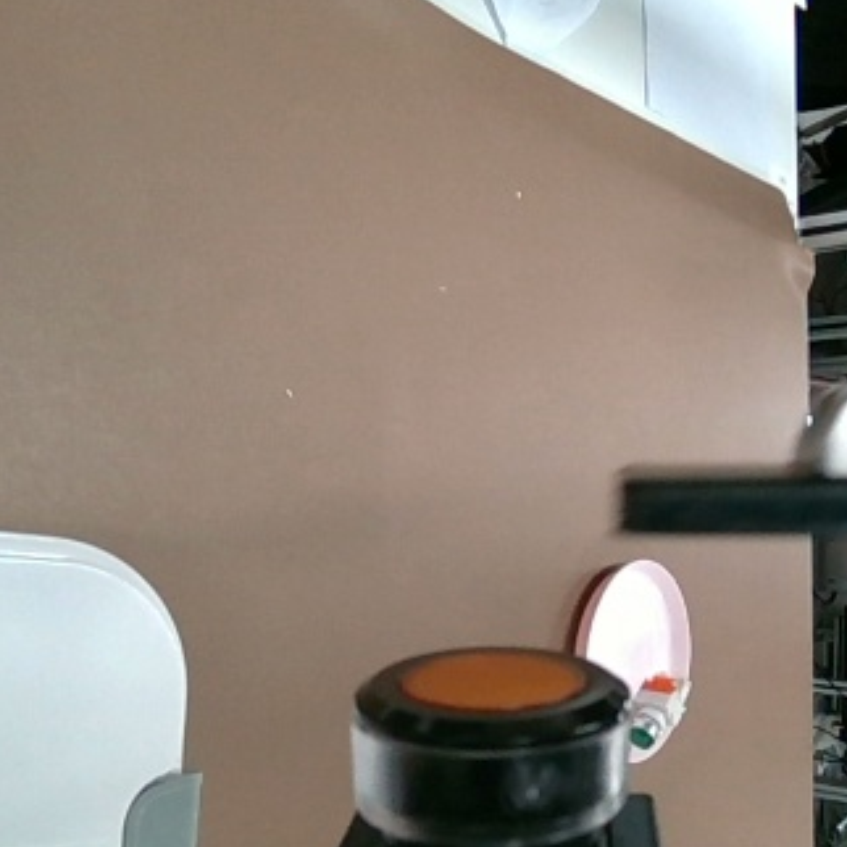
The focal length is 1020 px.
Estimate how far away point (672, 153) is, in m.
1.014
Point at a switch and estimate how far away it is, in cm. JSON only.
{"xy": [490, 693], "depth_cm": 12.9}
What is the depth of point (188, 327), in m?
0.559
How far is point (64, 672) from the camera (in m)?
0.349
